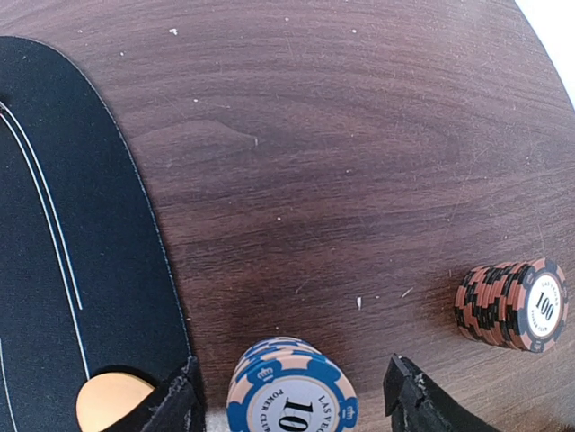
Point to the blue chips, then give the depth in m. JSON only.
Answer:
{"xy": [289, 391], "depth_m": 0.078}

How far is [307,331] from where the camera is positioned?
119 mm

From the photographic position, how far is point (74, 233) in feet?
0.37

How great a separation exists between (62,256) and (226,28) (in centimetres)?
14.6

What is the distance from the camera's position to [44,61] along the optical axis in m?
0.13

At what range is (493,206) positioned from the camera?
0.475 ft

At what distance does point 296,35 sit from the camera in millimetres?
153

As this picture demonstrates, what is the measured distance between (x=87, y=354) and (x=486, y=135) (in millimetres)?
239

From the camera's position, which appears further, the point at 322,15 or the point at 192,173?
the point at 322,15

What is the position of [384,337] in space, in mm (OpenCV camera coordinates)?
(41, 54, 122)

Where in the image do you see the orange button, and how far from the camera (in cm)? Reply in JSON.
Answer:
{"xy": [113, 402], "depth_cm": 9.5}

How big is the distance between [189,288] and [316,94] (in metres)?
0.11

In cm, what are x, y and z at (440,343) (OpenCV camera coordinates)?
(7.1, 6.2, 12.5)

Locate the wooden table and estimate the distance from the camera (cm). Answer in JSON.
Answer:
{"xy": [359, 136], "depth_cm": 14.2}

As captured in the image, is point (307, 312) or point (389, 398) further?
point (307, 312)

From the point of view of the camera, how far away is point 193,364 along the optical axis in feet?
0.28

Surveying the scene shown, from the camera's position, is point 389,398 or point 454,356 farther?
point 454,356

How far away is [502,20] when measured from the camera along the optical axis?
0.20 meters

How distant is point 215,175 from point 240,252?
3.5 centimetres

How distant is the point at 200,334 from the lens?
0.11 meters
